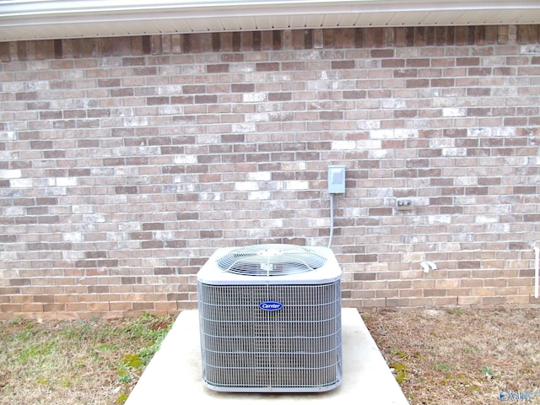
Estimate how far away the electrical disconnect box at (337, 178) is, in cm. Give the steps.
Endpoints: (336, 165), (336, 194)
Real size ≈ 23.7 cm
Size in pixels = 194 - 165 = 29 px
Focal length ≈ 380 px
Distance from the camera = focal length * real size / size in pixels = 380 * 23.7 / 29 = 310.6 cm
